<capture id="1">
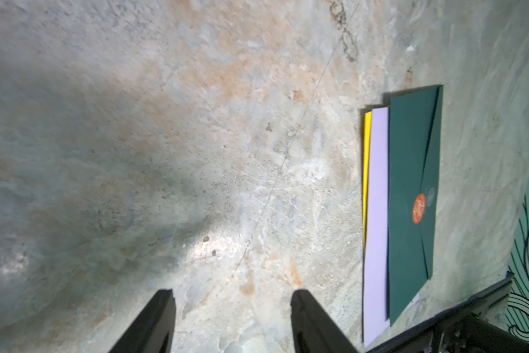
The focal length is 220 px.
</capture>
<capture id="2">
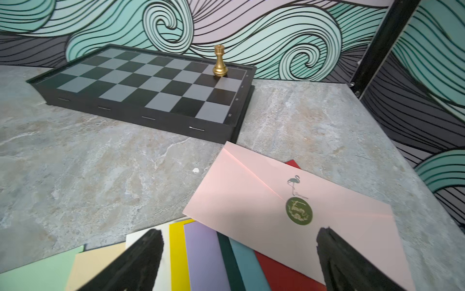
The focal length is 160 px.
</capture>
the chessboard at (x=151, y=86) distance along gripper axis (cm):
23.1
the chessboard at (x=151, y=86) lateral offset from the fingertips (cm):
15.1 left
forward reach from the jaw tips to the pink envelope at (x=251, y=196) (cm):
8.0
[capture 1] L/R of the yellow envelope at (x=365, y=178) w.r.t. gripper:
right
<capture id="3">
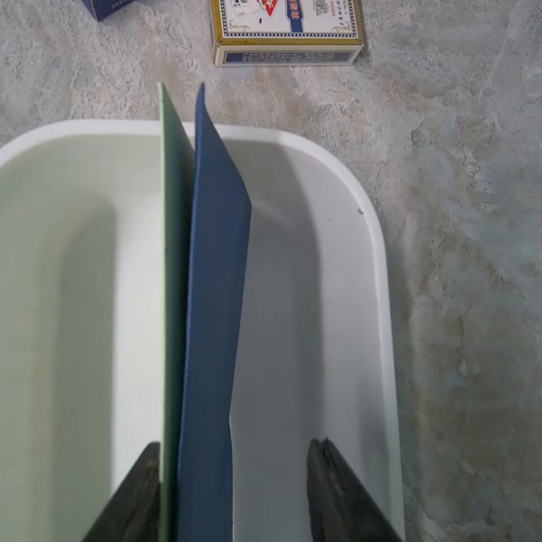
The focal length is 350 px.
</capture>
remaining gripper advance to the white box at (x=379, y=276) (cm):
6.6
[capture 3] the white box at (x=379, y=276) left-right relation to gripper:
right
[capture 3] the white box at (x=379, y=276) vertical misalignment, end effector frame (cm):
1.7 up
